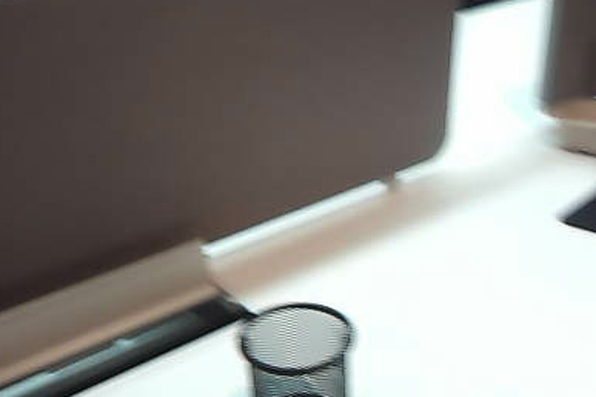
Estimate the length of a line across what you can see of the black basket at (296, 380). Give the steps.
Actual size ~ 7.3 cm
Edge pixels: (251, 386), (347, 386)
Size in pixels = 347 - 251 = 96 px
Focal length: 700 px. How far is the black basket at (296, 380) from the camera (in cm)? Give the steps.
Depth = focal length * actual size / size in pixels = 700 * 7.3 / 96 = 53.2 cm
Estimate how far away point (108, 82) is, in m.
0.684
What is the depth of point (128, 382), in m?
0.655
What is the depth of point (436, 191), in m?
0.963
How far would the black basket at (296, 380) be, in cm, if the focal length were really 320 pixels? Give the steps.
Depth = focal length * actual size / size in pixels = 320 * 7.3 / 96 = 24.3 cm
